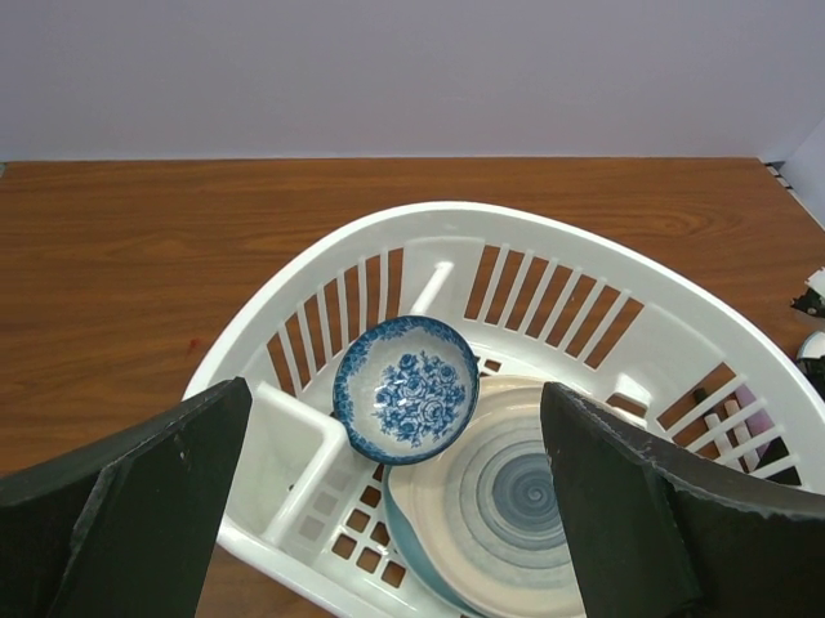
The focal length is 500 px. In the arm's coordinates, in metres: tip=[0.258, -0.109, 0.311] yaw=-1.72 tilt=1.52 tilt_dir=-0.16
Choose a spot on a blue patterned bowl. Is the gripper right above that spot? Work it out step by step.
Blue patterned bowl: at (405, 389)
Going straight down, the gripper lands at: (364, 585)
Gap right in the picture ≈ 0.026 m
Gap up in the picture ≈ 0.146 m
Picture right, in the arm's axes = (cos(yaw), sin(yaw)) = (cos(-1.72), sin(-1.72)) = (-0.149, -0.989)
Picture up, in the arm's axes = (-sin(yaw), cos(yaw)) = (0.989, -0.149)
Move = gap right × picture right + gap up × picture up = 0.026 × (-0.149, -0.989) + 0.146 × (0.989, -0.149) = (0.141, -0.047) m
Target = tip + move = (0.258, -0.109) + (0.141, -0.047) = (0.399, -0.156) m
Length of the move = √(0.141² + (-0.047)²) = 0.149 m
Lined up (within 0.02 m)? 0.149 ≥ 0.02, so no
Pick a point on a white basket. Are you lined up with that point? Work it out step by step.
White basket: at (465, 247)
Going straight down, the gripper lands at: (364, 585)
Gap right in the picture ≈ 0.071 m
Gap up in the picture ≈ 0.246 m
Picture right, in the arm's axes = (cos(yaw), sin(yaw)) = (cos(-1.72), sin(-1.72)) = (-0.149, -0.989)
Picture up, in the arm's axes = (-sin(yaw), cos(yaw)) = (0.989, -0.149)
Move = gap right × picture right + gap up × picture up = 0.071 × (-0.149, -0.989) + 0.246 × (0.989, -0.149) = (0.233, -0.107) m
Target = tip + move = (0.258, -0.109) + (0.233, -0.107) = (0.491, -0.216) m
Length of the move = √(0.233² + (-0.107)²) = 0.256 m
Lined up (within 0.02 m)? 0.256 ≥ 0.02, so no
